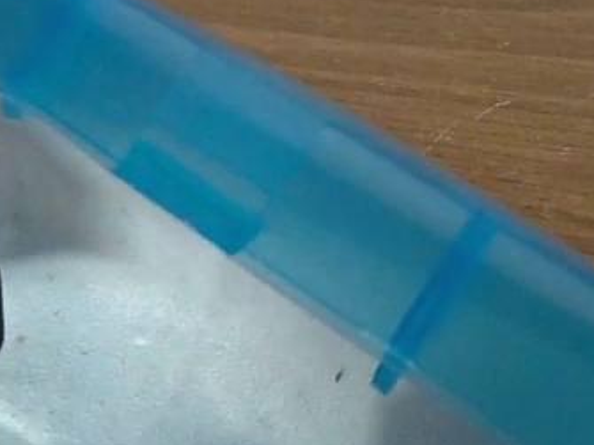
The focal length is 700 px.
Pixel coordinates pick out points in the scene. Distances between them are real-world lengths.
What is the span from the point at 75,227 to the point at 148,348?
0.03 m

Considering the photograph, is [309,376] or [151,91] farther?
[309,376]

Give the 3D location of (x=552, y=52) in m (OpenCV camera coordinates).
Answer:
(0.046, -0.030, 0.123)

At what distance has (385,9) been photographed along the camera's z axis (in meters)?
0.14

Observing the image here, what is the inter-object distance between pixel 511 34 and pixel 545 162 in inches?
0.97

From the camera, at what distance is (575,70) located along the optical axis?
0.12 metres

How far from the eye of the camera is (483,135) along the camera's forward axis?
0.12 metres

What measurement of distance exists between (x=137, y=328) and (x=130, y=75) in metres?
0.07

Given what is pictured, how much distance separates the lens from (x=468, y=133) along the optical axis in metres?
0.13

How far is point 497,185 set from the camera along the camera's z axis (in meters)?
0.12

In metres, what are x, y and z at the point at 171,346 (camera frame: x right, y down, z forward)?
(-0.022, 0.022, 0.121)

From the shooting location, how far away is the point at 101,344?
0.12m

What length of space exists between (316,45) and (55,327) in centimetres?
7.2

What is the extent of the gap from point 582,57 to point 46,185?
0.10 meters

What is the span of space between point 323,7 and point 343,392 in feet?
0.25

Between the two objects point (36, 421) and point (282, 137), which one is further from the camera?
point (36, 421)

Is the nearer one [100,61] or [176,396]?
[100,61]

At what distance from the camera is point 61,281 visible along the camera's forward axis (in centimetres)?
12.6

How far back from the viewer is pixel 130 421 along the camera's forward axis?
0.12m

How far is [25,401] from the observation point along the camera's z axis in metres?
0.12

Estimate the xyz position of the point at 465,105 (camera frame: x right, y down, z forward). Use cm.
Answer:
(3.1, -2.1, 12.7)
